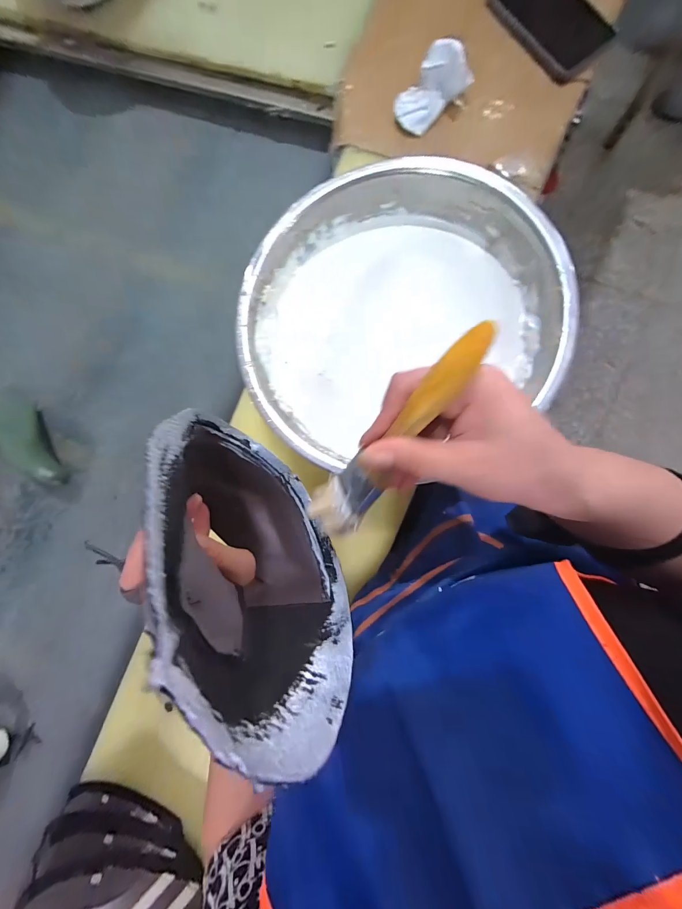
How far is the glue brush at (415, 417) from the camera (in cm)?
19.0
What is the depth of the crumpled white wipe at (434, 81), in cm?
41.5
